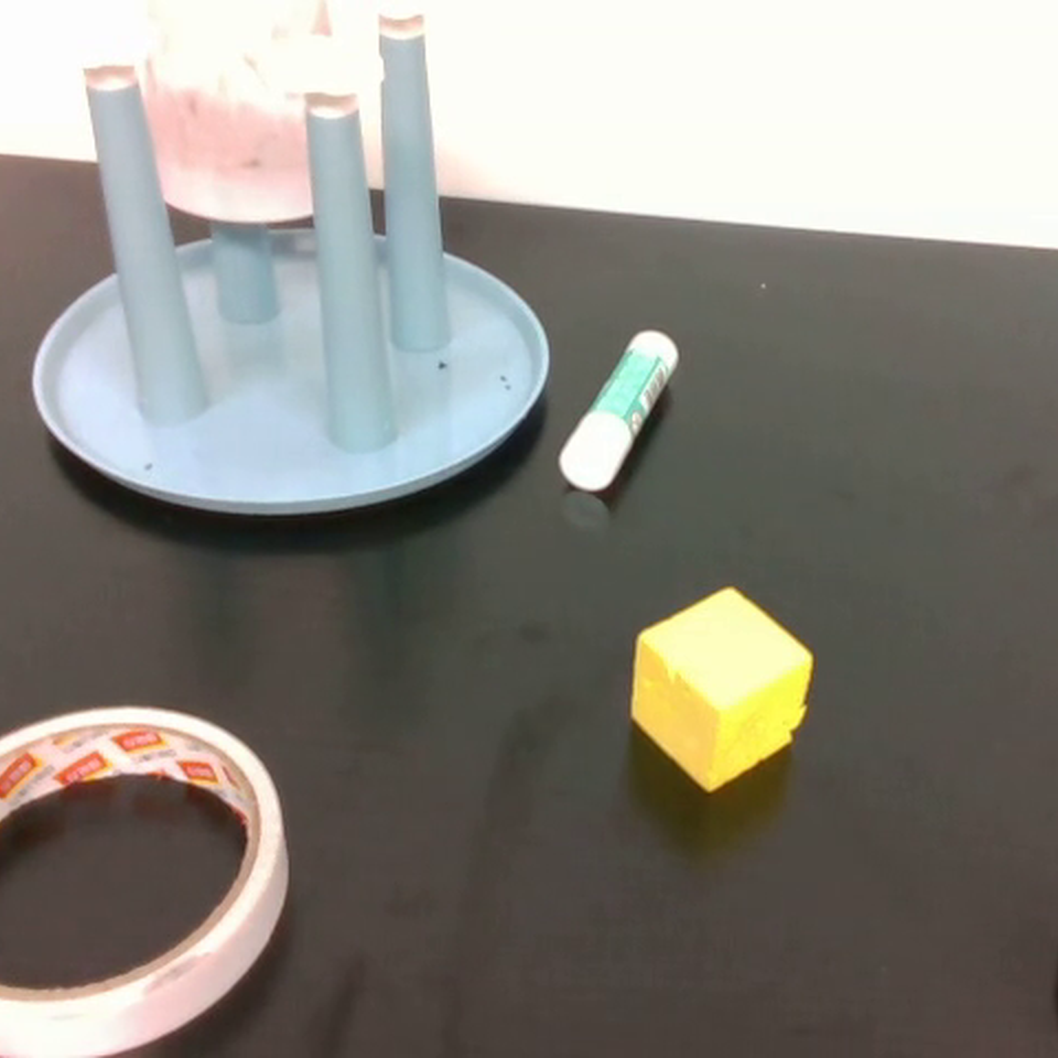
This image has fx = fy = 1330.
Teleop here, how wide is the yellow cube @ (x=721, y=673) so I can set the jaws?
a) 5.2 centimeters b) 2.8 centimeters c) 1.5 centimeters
a
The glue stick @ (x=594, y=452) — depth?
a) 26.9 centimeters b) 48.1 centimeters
b
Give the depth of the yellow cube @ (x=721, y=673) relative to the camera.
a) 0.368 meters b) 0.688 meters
a
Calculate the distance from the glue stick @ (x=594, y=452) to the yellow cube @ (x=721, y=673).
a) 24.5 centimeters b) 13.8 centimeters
b
